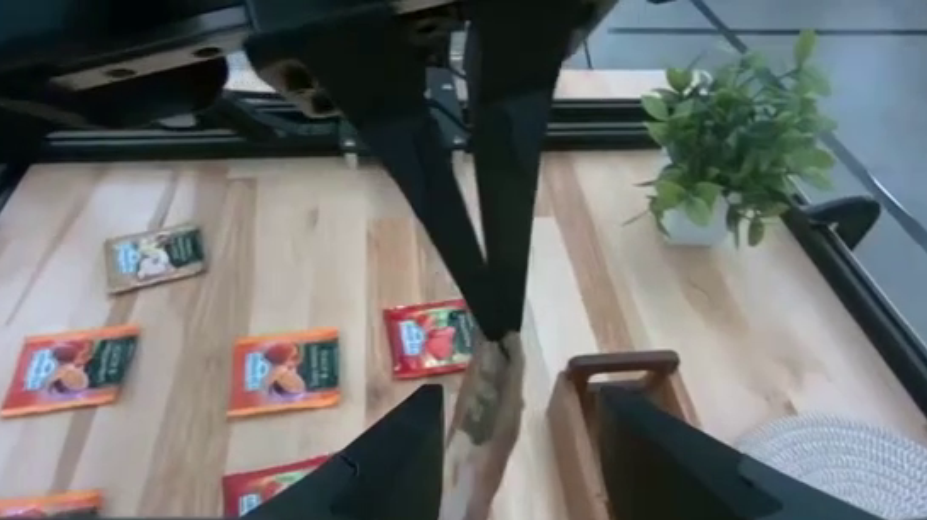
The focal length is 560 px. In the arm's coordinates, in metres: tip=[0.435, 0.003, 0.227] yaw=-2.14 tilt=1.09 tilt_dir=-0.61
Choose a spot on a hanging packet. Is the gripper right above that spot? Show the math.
Hanging packet: pixel (480, 432)
Going straight down, the gripper lands at: (506, 457)
Offset right in the picture ≈ -0.006 m
Offset up in the picture ≈ 0.006 m
Picture right, in the arm's axes = (cos(yaw), sin(yaw)) = (cos(-2.14), sin(-2.14)) = (-0.539, -0.842)
Picture up, in the arm's axes = (-sin(yaw), cos(yaw)) = (0.842, -0.539)
Move = offset right × picture right + offset up × picture up = -0.006 × (-0.539, -0.842) + 0.006 × (0.842, -0.539) = (0.008, 0.002) m
Goal = tip + move = (0.435, 0.003) + (0.008, 0.002) = (0.443, 0.005) m
Distance to move = √(0.008² + 0.002²) = 0.008 m
Lined up (within 0.02 m)? 0.008 < 0.02, so yes
